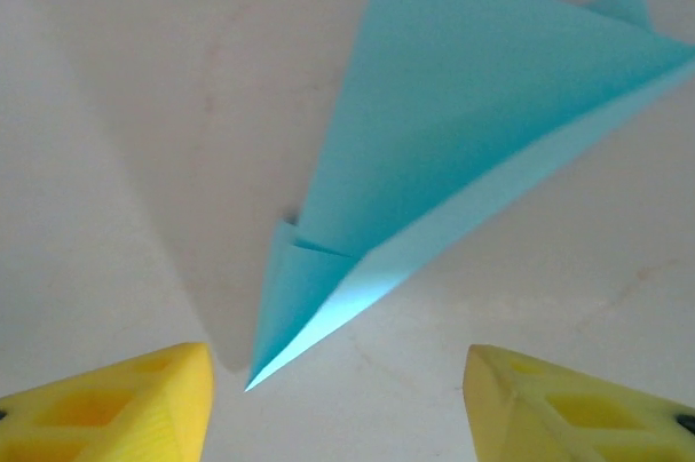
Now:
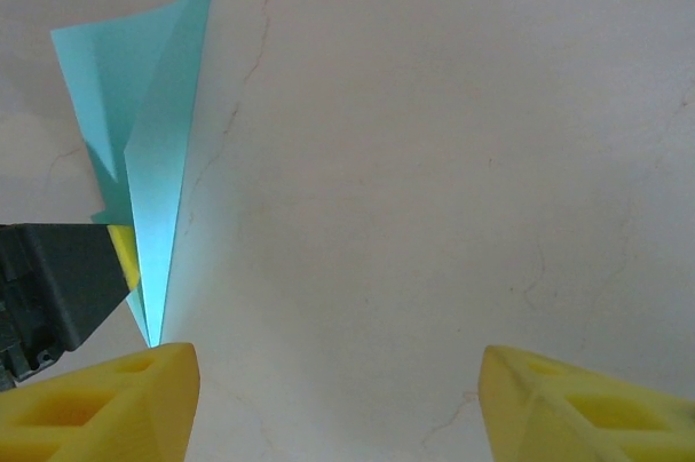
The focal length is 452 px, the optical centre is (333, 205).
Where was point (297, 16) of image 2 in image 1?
out of view
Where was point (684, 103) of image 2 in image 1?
out of view
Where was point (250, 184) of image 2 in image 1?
[309, 44]
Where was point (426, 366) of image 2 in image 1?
[589, 248]
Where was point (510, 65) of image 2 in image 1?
out of view
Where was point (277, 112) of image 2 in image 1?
out of view
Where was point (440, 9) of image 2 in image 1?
out of view
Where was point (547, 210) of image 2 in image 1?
out of view
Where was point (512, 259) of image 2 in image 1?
out of view
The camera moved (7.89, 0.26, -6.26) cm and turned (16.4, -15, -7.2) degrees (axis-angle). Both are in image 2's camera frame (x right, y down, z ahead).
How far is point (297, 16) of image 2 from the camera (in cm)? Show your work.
Same point in image 1: out of view, so can't triangulate
Depth by eye ~ 20.6 cm
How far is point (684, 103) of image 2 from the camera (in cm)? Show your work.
Same point in image 1: out of view, so can't triangulate
Depth by eye ~ 13.0 cm
